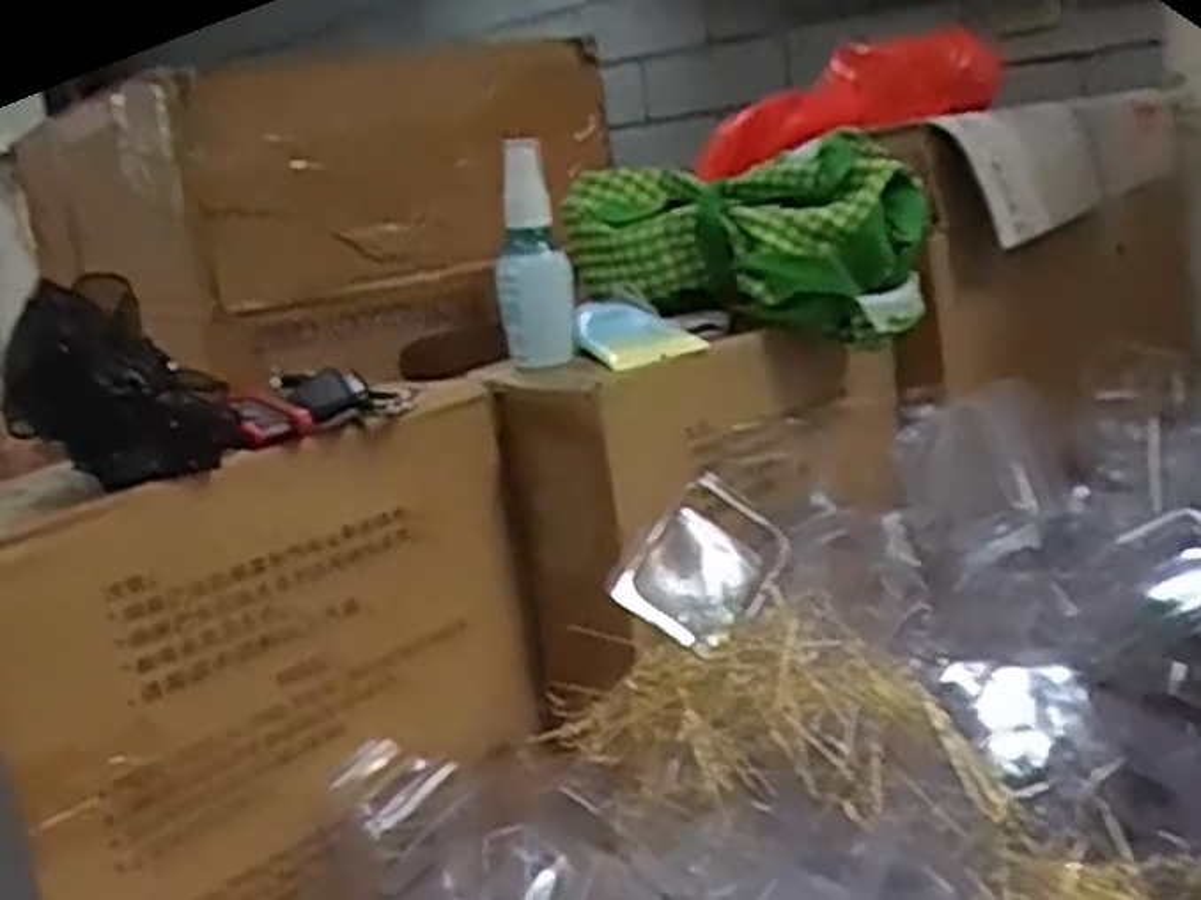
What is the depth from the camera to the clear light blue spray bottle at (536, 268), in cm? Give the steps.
Opposite edges: (525, 138), (540, 369)
Real span across the line of sight: about 12.3 cm
Span in the image = sqrt((540 - 525)^2 + (369 - 138)^2) = 231 px
Focal length: about 1260 px
Distance = focal length * real span / span in the image = 1260 * 12.3 / 231 = 67.1 cm
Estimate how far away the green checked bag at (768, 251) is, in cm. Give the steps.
Opposite edges: (560, 209), (926, 237)
Real span across the line of sight: about 21.8 cm
Span in the image = sqrt((926 - 560)^2 + (237 - 209)^2) = 367 px
Distance = focal length * real span / span in the image = 1260 * 21.8 / 367 = 74.8 cm
